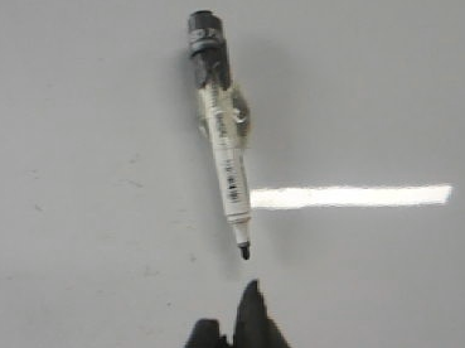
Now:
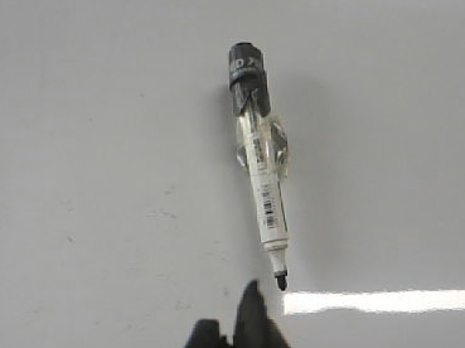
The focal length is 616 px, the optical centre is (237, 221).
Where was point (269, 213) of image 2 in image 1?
[232, 188]
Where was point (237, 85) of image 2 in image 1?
[198, 56]
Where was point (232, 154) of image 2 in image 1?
[194, 123]
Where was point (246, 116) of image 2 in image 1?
[207, 89]
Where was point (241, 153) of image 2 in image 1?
[203, 124]
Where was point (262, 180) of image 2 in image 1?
[225, 155]
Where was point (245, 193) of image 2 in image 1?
[208, 162]
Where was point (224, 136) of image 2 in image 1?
[185, 104]
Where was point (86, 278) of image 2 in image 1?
[55, 249]
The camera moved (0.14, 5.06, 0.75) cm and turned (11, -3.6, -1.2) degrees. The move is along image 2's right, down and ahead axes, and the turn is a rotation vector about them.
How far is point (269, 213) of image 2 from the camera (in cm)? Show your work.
In image 1: (232, 188)
Lens distortion: small
Without the rotation = (232, 188) rotated by (-11, 3.6, 1.2) degrees = (270, 307)
Parallax in y = 307 - 213 = 94 px
Pixels from centre = 307 - 221 = 86 px
Depth = (focal length * move down - pixels from centre * move ahead) / parallax = (616 * 5.06 - 86 * 0.75) / 94 = (3116.96 - 64.5) / 94 = 3052.46 / 94 = 32.5 cm
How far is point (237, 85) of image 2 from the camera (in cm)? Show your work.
In image 1: (198, 56)
Lens distortion: small
Without the rotation = (198, 56) rotated by (-11, 3.6, 1.2) degrees = (240, 178)
Parallax in y = 178 - 85 = 93 px
Pixels from centre = 178 - 221 = -43 px
Depth = (focal length * move down - pixels from centre * move ahead) / parallax = (616 * 5.06 - (-43) * 0.75) / 93 = (3116.96 - (-32.25)) / 93 = 3149.21 / 93 = 33.9 cm
